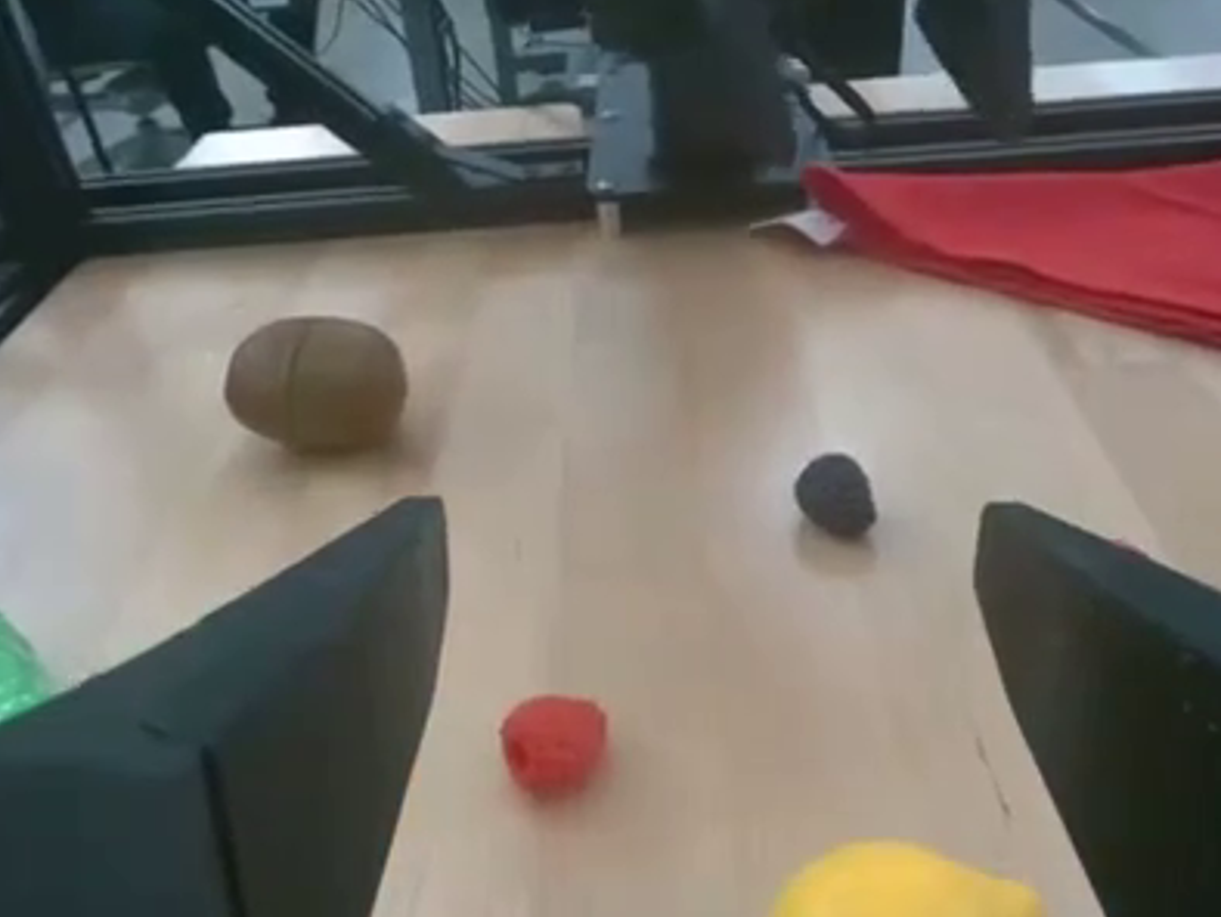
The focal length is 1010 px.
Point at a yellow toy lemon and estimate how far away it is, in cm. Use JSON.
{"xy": [884, 903], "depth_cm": 18.7}
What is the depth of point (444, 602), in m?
0.103
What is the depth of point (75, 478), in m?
0.386
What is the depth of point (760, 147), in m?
0.514
